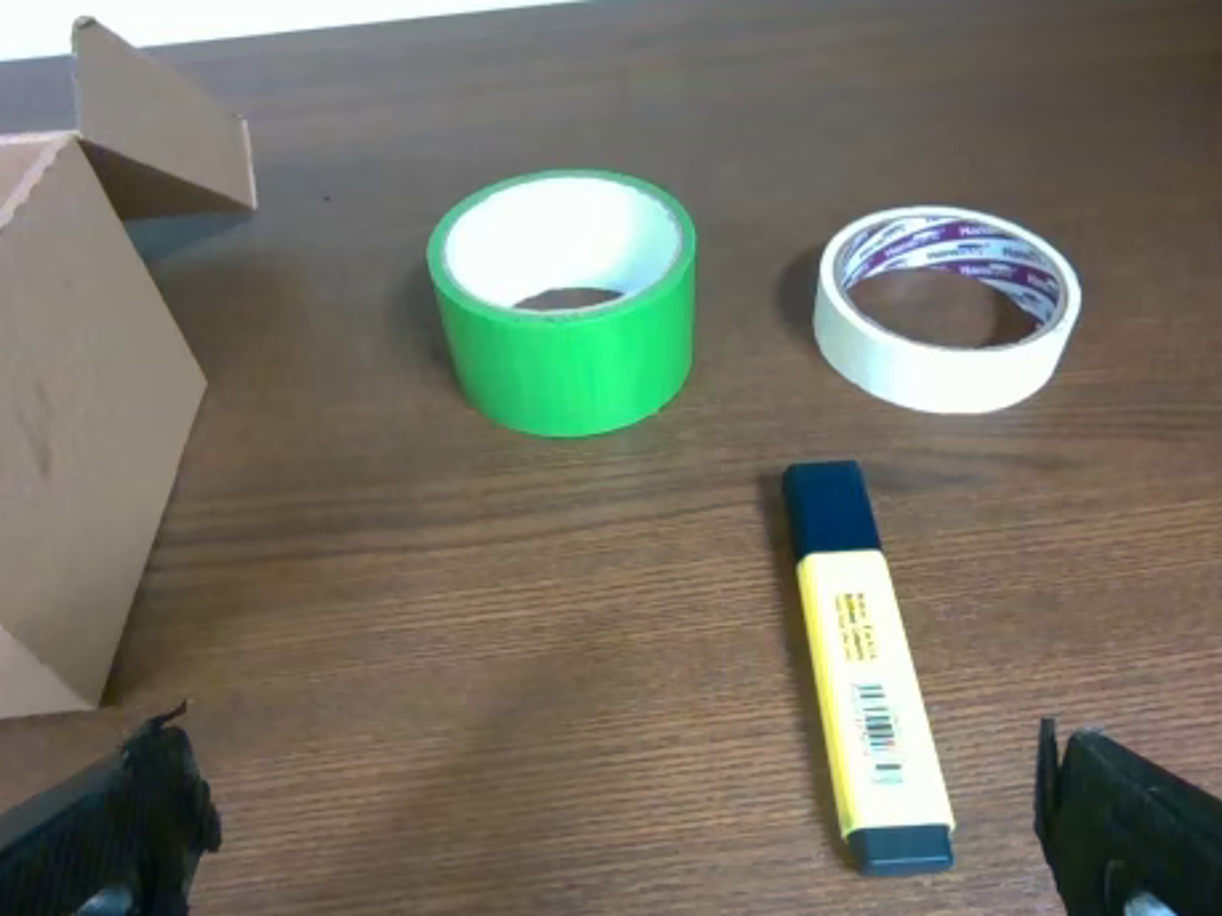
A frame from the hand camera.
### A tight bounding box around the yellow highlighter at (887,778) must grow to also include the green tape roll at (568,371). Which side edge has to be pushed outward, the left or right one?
left

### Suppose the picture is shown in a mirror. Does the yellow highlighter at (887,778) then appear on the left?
yes

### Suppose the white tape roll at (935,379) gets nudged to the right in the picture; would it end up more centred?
no

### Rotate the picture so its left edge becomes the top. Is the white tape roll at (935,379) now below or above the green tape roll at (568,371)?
below

